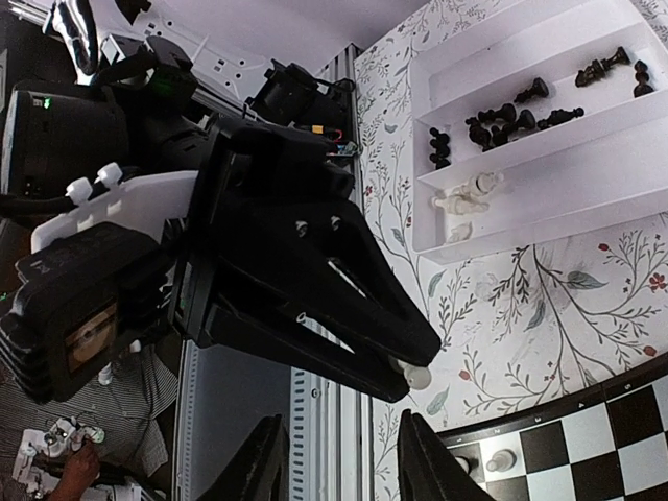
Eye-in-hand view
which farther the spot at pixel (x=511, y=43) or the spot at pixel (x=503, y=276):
The spot at pixel (x=511, y=43)
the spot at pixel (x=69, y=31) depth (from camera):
21.8 cm
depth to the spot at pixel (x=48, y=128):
11.1 cm
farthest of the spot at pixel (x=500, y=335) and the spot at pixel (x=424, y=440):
The spot at pixel (x=500, y=335)
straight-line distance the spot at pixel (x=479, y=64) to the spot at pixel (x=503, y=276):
25.7 cm
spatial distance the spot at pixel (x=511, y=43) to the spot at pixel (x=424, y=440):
42.0 cm
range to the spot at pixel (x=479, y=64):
35.7 cm
